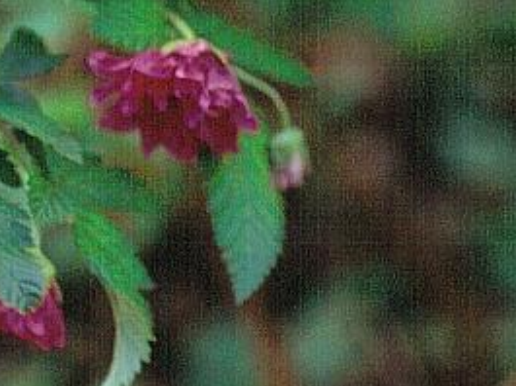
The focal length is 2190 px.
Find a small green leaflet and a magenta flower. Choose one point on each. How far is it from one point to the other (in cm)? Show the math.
Small green leaflet: pixel (121, 299), depth ≈ 46.8 cm
Magenta flower: pixel (172, 98), depth ≈ 48.5 cm
Difference in the image plane ≈ 4.5 cm
Depth difference = 48.5 − 46.8 = 1.7 cm
Distance = √(difference in the image plane² + depth difference²) = √(4.5² + 1.7²) = 4.8 cm
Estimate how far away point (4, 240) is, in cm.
43.9
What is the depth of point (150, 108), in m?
0.488
